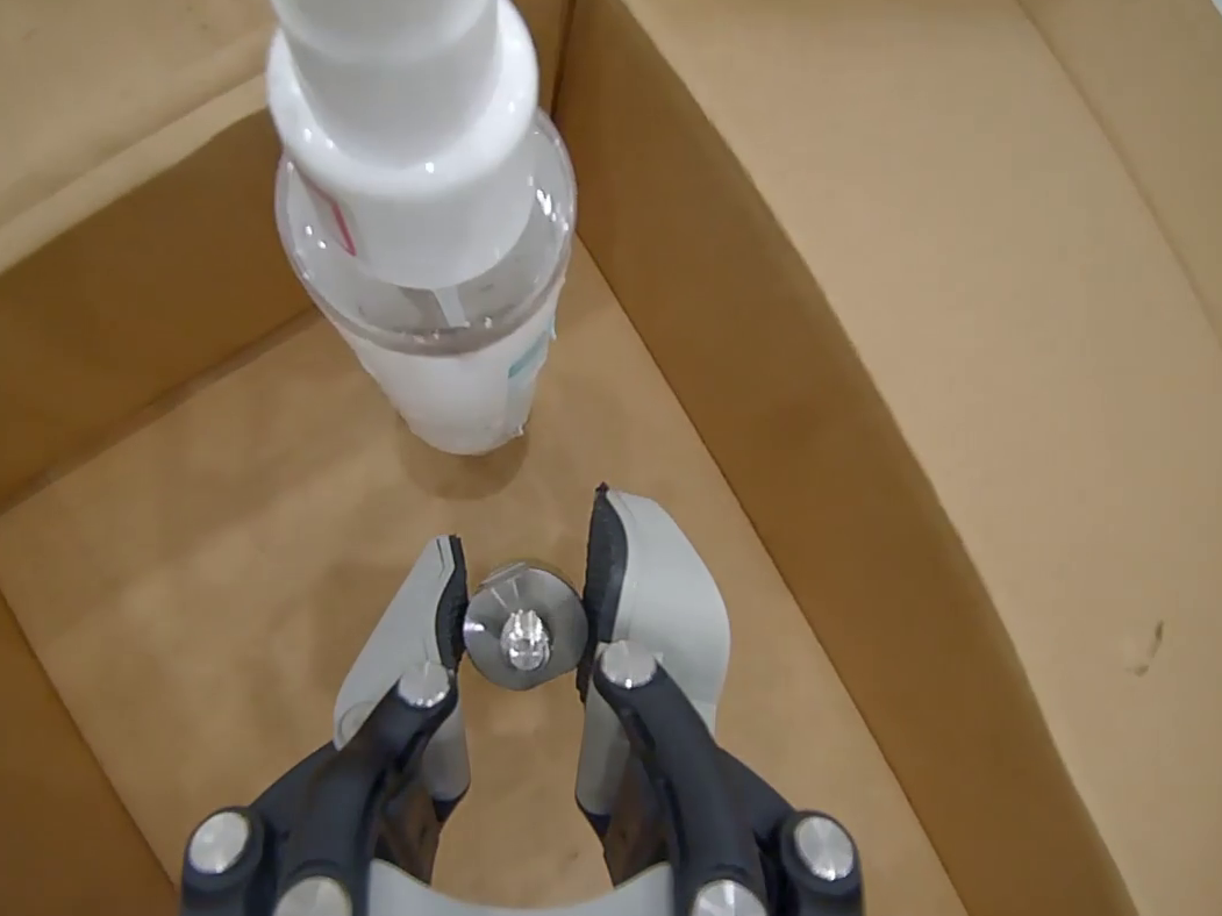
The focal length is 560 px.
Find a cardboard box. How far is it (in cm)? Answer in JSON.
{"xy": [944, 345], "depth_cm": 11.6}
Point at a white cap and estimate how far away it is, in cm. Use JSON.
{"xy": [402, 73], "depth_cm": 4.4}
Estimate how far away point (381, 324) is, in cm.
7.6
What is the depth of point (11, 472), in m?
0.151
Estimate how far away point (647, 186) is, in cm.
13.1
